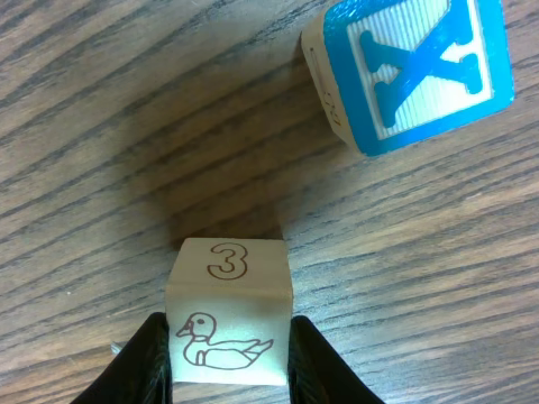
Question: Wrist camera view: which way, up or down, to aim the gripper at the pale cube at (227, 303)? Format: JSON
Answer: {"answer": "up"}

